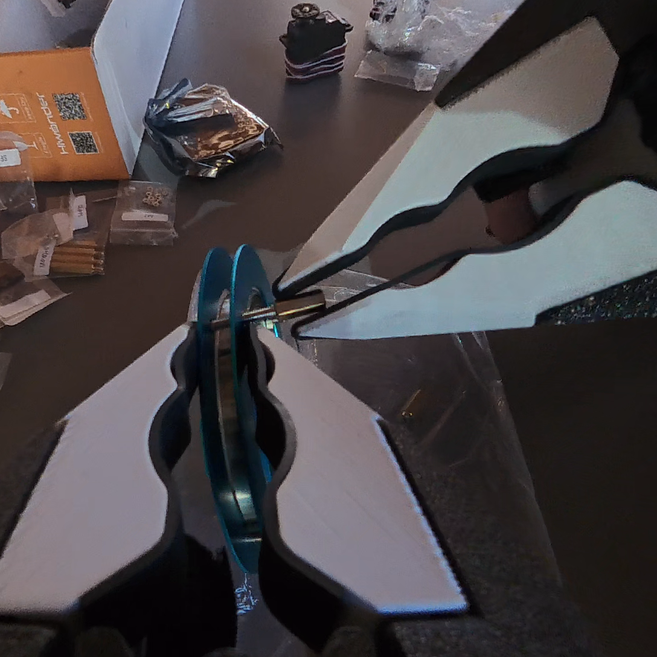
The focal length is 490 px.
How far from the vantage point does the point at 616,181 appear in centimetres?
14.5

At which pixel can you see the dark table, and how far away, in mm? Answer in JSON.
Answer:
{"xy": [248, 2], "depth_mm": 493}

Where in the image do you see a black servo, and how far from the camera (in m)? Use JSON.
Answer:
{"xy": [314, 46], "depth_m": 0.400}

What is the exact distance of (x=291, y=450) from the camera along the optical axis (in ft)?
0.288

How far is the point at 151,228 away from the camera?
12.13 inches

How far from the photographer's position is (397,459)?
0.089 m

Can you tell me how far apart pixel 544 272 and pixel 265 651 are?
0.557 feet

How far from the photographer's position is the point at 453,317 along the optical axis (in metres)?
0.144

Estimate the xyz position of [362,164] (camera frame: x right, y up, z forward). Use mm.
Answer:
(17, 112, 365)

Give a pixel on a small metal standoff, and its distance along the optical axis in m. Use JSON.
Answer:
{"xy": [301, 302], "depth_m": 0.146}

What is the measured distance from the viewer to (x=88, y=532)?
64 mm

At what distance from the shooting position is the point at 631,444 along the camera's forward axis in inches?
10.19

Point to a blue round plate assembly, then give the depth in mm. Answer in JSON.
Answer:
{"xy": [238, 503], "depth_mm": 129}

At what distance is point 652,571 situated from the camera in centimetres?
22.4

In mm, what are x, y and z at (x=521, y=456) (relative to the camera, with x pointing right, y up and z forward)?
(87, -63, 248)

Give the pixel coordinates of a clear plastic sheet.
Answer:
[405, 390]
